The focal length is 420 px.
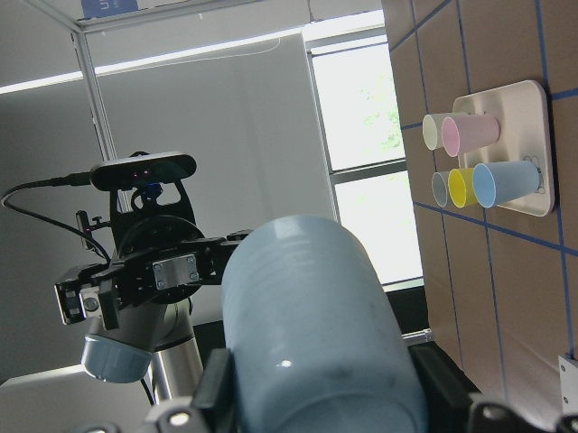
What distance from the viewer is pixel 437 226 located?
1.198 meters

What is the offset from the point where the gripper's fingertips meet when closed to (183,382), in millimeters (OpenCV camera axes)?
(-161, 168, 405)

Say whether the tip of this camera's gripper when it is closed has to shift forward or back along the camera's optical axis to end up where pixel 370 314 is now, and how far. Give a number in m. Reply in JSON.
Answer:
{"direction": "back", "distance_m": 0.034}

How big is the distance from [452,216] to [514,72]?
45.4 cm

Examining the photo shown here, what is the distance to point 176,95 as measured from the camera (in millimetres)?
2414

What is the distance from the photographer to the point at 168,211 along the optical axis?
0.365 metres

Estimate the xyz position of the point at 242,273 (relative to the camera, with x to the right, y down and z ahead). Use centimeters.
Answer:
(-1.9, 2.2, 15.4)

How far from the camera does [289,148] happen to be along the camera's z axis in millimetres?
2491

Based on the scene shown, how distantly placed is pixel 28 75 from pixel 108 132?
151.3 cm

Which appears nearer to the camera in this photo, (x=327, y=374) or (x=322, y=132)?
(x=327, y=374)

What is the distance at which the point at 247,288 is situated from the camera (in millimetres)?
144

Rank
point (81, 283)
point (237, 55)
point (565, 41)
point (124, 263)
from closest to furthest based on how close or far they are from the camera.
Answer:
1. point (81, 283)
2. point (124, 263)
3. point (565, 41)
4. point (237, 55)

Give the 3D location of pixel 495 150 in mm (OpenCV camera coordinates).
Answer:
(386, -122, 801)

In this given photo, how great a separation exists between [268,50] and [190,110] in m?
0.571

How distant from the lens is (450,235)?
44.06 inches

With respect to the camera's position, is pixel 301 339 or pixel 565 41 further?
pixel 565 41

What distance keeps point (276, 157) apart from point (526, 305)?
185.4 centimetres

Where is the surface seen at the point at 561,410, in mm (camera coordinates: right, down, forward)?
(488, 361, 756)

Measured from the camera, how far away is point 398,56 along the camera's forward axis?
4.049ft

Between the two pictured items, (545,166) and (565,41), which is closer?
(565,41)

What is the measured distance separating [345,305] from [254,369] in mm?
32

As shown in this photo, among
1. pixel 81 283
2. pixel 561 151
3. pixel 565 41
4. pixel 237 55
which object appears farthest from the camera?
pixel 237 55

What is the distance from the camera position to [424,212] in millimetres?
1280

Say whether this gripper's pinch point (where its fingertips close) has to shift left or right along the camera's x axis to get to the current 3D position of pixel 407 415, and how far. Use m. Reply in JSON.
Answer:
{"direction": "right", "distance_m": 0.020}

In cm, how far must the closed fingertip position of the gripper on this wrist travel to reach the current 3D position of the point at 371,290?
4.4

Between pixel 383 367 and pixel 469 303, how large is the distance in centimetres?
108.5

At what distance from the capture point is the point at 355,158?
2591 millimetres
